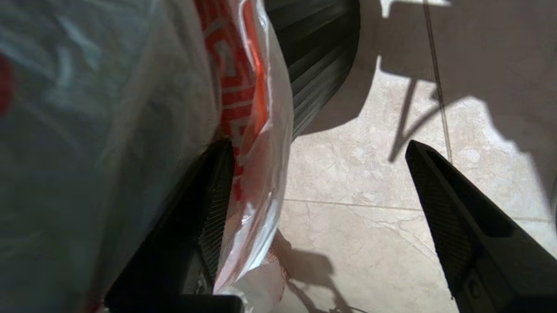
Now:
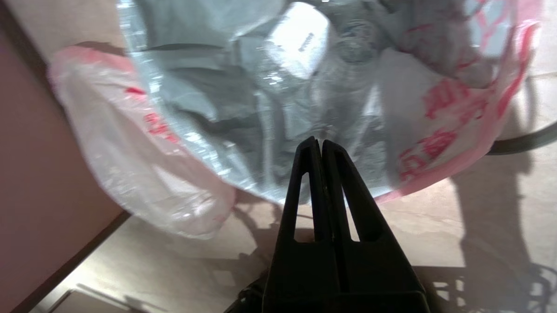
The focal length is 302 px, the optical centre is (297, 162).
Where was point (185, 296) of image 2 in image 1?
out of view
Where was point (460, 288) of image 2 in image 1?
out of view
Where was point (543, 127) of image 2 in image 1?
out of view
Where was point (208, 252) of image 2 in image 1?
hidden
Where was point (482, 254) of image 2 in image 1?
out of view
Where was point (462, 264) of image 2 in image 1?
out of view
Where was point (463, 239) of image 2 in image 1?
out of view
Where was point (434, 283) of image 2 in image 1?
out of view
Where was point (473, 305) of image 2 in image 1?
out of view
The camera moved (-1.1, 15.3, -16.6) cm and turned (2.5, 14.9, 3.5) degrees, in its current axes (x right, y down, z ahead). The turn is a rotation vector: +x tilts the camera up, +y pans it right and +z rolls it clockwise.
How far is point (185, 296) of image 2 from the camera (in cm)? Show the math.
Match in image 1: out of view, so can't triangulate
Estimated depth ≈ 99.3 cm
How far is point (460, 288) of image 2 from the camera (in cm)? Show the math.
Match in image 1: out of view, so can't triangulate
Estimated depth ≈ 63.1 cm
